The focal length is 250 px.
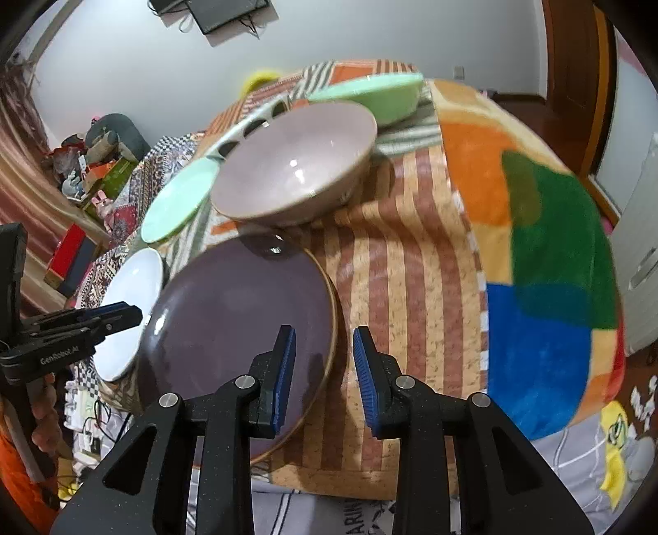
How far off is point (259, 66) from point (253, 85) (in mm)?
128

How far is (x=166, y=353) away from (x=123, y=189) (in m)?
1.01

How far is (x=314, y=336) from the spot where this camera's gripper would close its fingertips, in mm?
19

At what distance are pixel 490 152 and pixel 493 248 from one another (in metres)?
0.10

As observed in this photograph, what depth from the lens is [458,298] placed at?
138 mm

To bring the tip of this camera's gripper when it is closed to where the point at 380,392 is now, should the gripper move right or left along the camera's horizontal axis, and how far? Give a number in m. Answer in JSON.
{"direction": "right", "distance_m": 0.017}

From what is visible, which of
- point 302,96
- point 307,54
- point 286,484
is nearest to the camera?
point 286,484

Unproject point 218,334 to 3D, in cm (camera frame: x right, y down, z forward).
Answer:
(-8.3, 4.9, 18.7)

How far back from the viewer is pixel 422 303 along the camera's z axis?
0.15 meters

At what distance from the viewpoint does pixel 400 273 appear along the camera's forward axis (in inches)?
6.29

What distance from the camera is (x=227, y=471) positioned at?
0.04m

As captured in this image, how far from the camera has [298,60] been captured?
3.545 feet

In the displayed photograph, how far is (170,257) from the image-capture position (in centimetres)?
28.7

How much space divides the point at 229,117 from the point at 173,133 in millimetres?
1061

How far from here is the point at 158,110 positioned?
45.26 inches

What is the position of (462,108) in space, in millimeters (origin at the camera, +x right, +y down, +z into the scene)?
(172, -201, 227)

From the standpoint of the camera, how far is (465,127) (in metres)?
0.20

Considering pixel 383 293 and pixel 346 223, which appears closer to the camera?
pixel 383 293

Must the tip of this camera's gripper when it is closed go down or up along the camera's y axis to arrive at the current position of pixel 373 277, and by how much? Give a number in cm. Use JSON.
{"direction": "up", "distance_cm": 3.4}

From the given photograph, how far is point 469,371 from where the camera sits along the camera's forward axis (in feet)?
0.41

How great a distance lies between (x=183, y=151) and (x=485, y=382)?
1041mm

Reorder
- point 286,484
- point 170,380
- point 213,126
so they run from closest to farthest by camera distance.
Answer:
1. point 286,484
2. point 170,380
3. point 213,126

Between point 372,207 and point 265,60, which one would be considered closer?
point 372,207

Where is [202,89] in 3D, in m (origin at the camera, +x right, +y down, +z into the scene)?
(-0.733, -1.128, 1.133)

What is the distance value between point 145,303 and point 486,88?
7.061 ft

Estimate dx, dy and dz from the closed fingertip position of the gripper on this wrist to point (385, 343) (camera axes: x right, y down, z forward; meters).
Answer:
(0.038, 0.006, 0.018)

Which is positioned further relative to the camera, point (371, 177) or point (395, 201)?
point (371, 177)
